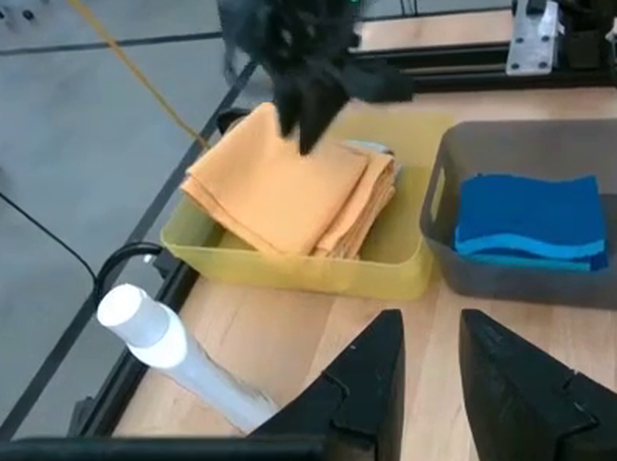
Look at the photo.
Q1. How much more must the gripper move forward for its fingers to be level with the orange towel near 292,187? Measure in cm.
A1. 37 cm.

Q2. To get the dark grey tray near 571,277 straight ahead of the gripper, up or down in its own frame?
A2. Down.

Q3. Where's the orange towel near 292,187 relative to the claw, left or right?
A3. Left.

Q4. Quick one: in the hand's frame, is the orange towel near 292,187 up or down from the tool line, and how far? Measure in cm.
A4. Down 6 cm.

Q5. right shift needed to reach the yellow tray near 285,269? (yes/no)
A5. No.

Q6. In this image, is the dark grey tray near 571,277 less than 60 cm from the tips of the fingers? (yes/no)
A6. Yes.

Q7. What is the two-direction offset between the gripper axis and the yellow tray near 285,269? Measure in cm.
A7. Left 9 cm, down 12 cm.

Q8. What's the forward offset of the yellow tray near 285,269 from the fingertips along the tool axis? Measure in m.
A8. 0.31 m.

